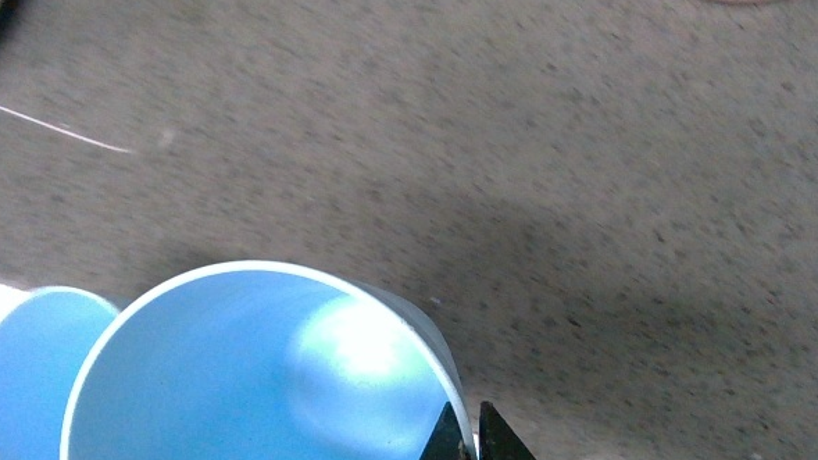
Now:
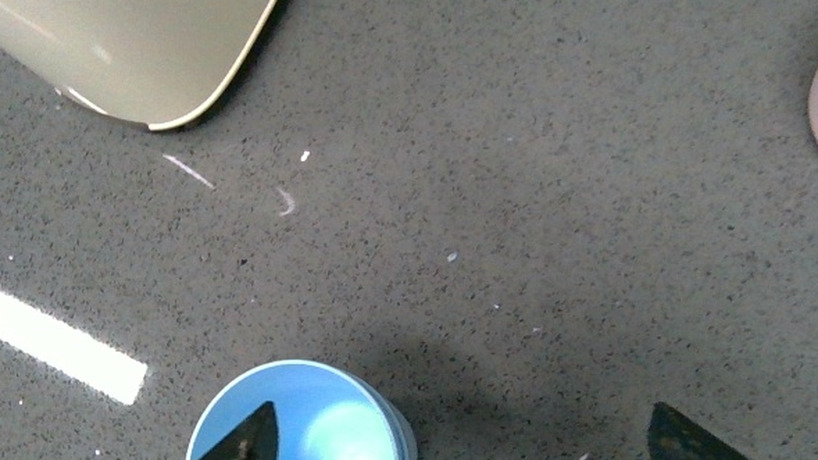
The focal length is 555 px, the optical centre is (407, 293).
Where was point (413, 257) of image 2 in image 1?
[223, 163]
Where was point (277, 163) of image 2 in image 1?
[73, 84]
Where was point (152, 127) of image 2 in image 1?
out of view
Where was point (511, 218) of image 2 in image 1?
[319, 100]
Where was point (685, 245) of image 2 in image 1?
[504, 96]
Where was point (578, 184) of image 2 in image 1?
[385, 47]
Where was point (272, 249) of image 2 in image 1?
[83, 180]
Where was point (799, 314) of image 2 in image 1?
[630, 153]
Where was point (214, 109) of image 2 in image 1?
out of view
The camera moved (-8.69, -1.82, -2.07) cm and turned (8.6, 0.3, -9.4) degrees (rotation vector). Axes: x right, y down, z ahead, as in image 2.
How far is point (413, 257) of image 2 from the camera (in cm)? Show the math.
In image 1: (223, 163)
Lens distortion: small
Without the rotation = (223, 163) rotated by (-8.6, -0.3, 9.4) degrees = (241, 220)
Parallax in x = 241 - 413 = -172 px
Pixels from centre = 241 - 407 = -166 px
Depth = (focal length * move right - pixels from centre * move ahead) / parallax = (555 * (-8.69) - (-166) * (-2.07)) / (-172) = (-4822.95 - 343.62) / (-172) = -5166.57 / (-172) = 30.0 cm
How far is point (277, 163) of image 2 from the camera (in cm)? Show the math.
In image 1: (73, 84)
Lens distortion: small
Without the rotation = (73, 84) rotated by (-8.6, -0.3, 9.4) degrees = (116, 125)
Parallax in x = 116 - 277 = -161 px
Pixels from centre = 116 - 407 = -291 px
Depth = (focal length * move right - pixels from centre * move ahead) / parallax = (555 * (-8.69) - (-291) * (-2.07)) / (-161) = (-4822.95 - 602.37) / (-161) = -5425.32 / (-161) = 33.7 cm
